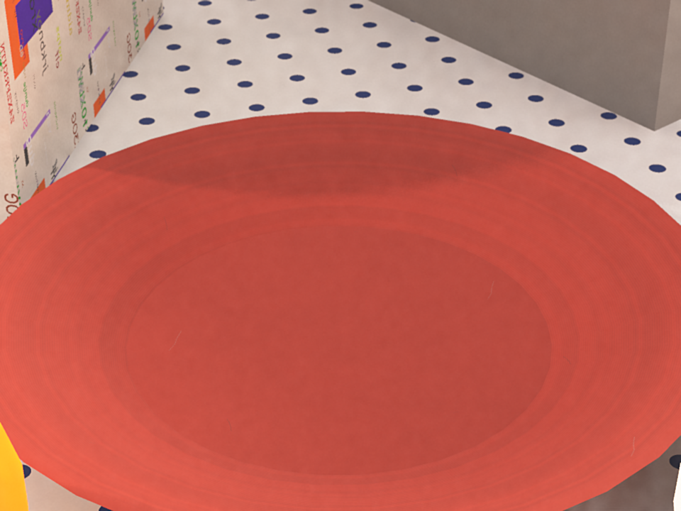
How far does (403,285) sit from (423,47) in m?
0.16

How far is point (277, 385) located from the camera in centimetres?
35.3

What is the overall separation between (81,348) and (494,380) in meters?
0.10

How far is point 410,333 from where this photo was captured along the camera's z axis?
0.37m

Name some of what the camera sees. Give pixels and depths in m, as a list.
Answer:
- plate (340,321): 0.375 m

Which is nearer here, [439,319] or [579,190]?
[439,319]

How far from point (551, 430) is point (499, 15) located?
0.704 feet

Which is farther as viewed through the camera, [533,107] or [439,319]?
[533,107]

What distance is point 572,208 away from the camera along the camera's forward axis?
40.2 centimetres

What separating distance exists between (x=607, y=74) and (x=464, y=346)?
0.487ft

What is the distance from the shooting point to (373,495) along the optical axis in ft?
1.02

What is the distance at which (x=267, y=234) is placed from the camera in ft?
1.35

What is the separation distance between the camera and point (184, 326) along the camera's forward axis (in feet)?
1.23

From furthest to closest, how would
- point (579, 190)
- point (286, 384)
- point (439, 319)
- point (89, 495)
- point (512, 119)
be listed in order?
1. point (512, 119)
2. point (579, 190)
3. point (439, 319)
4. point (286, 384)
5. point (89, 495)

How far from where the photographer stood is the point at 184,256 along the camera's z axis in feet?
1.31

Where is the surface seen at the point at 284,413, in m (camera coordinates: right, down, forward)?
(-0.013, 0.037, 0.344)

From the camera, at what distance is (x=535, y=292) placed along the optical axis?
385 mm

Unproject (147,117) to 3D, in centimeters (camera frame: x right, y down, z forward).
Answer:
(-6.2, -4.5, 48.0)
